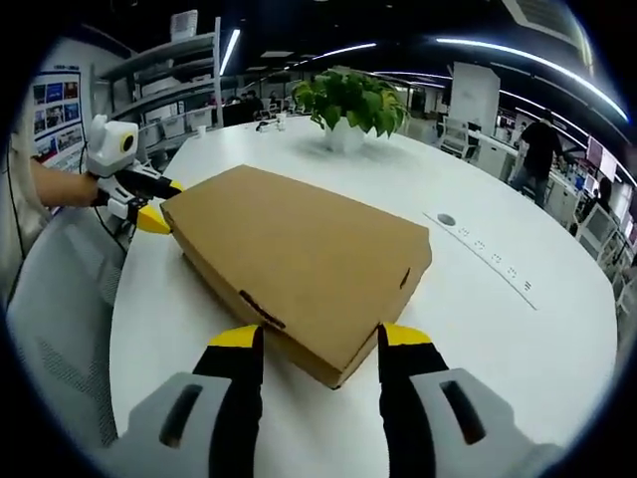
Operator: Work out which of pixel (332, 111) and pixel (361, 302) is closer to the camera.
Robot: Pixel (361, 302)
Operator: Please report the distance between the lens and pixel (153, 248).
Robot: 294 millimetres
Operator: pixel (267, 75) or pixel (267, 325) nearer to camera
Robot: Pixel (267, 325)
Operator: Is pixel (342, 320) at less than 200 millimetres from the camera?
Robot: Yes
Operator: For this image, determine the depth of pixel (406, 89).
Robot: 4546 millimetres
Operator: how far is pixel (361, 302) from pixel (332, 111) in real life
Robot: 552 millimetres
